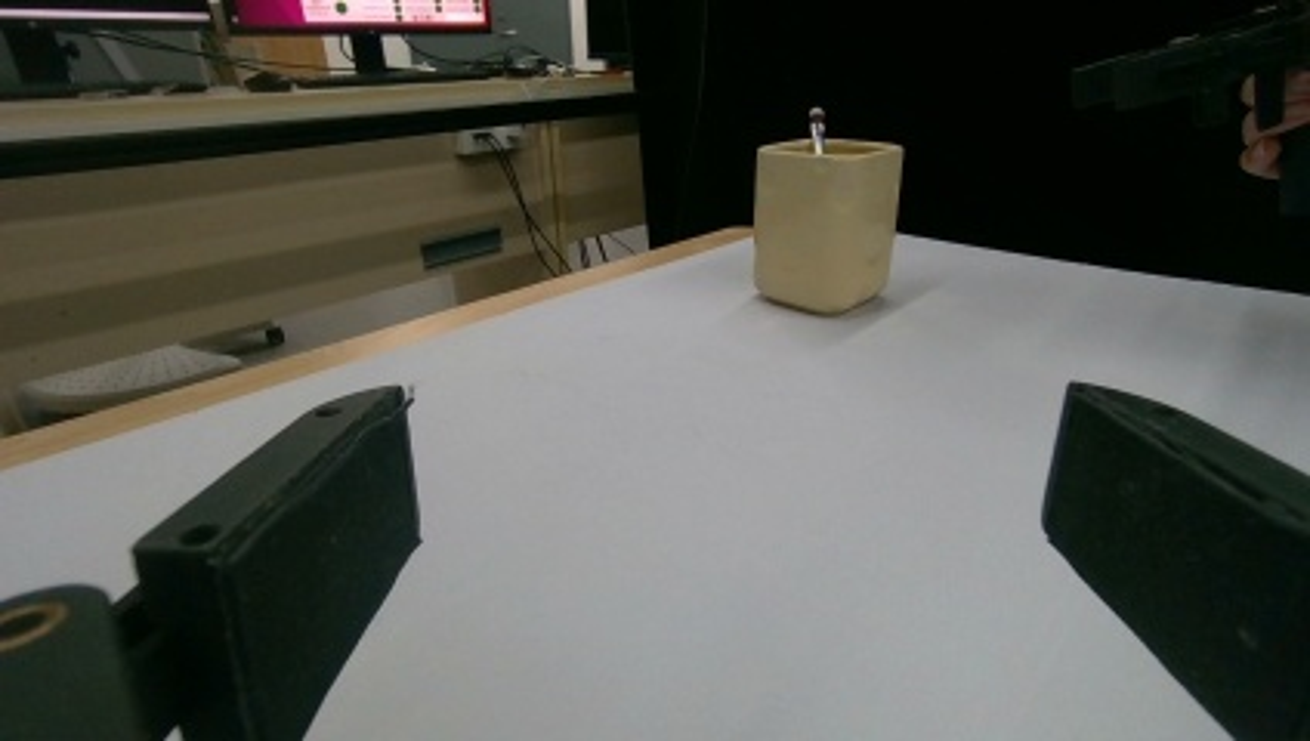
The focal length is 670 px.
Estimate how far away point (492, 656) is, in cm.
21.4
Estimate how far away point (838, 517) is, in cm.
27.3
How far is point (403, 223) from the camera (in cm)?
148.1
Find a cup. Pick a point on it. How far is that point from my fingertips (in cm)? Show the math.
Where the fingertips would meet: at (712, 415), depth: about 11.4 cm
Cup: at (826, 192), depth: about 43.4 cm
Ahead = object depth - fingertip depth = 43.4 - 11.4 = 32.0 cm
Right of the fingertips: about 10.1 cm
Down from the fingertips: about -12.3 cm
Straight-line distance = sqrt(ahead^2 + right^2 + down^2) = sqrt(32.0^2 + 10.1^2 + (-12.3)^2) = 35.7 cm
